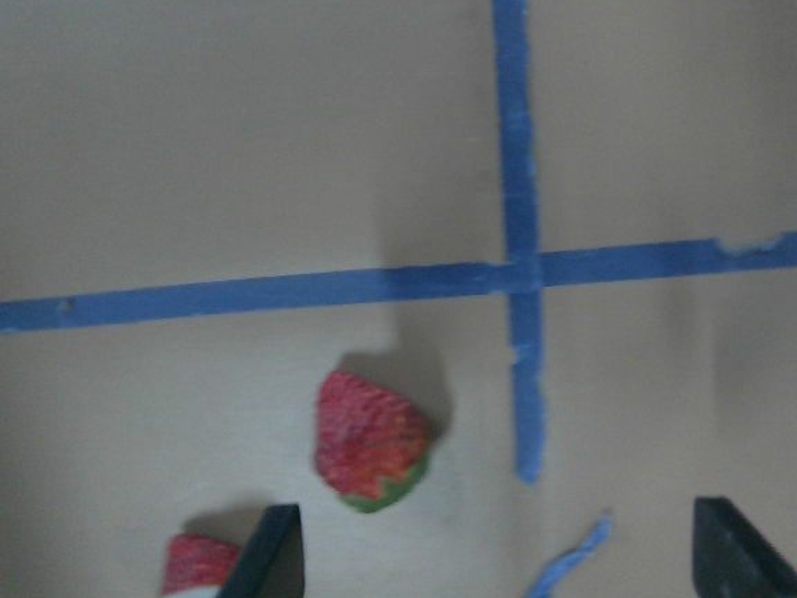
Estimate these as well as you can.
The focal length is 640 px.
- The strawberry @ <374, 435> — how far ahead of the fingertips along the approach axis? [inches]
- 0.8 in
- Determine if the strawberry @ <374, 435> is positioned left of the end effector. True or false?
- true
